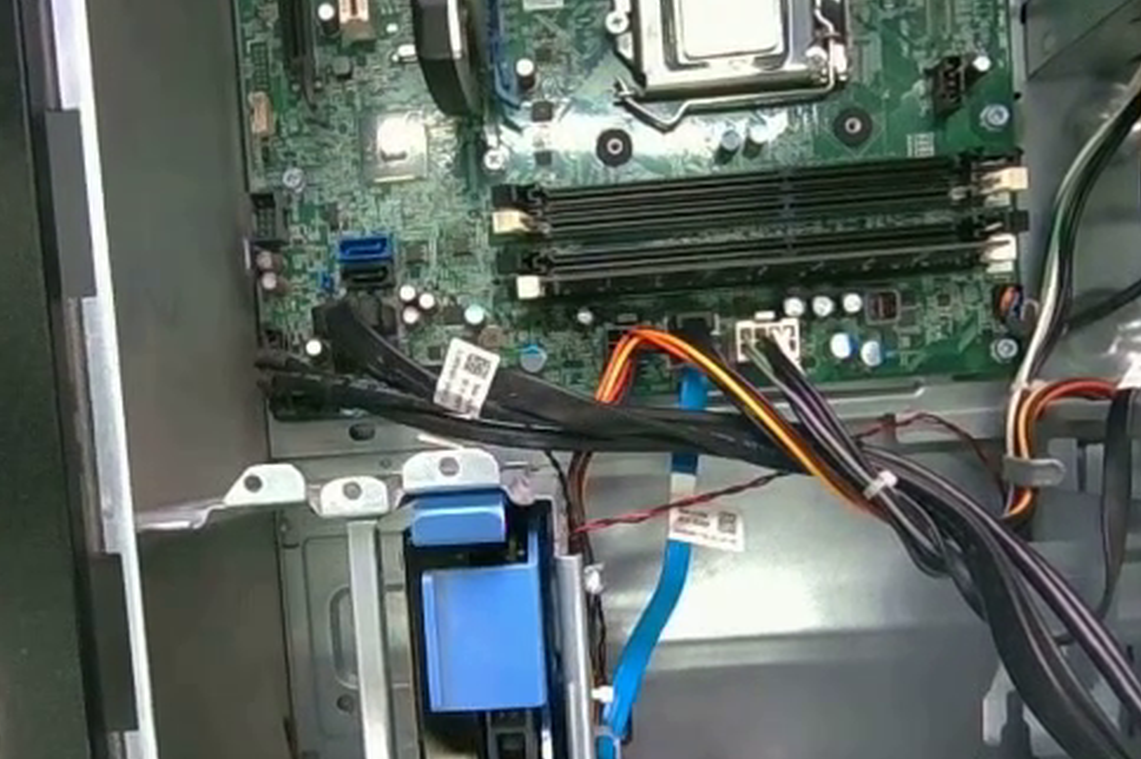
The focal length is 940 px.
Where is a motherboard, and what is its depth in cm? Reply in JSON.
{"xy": [538, 133], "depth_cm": 30.2}
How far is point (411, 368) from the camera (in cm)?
24.6
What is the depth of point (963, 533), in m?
0.240
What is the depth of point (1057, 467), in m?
0.265
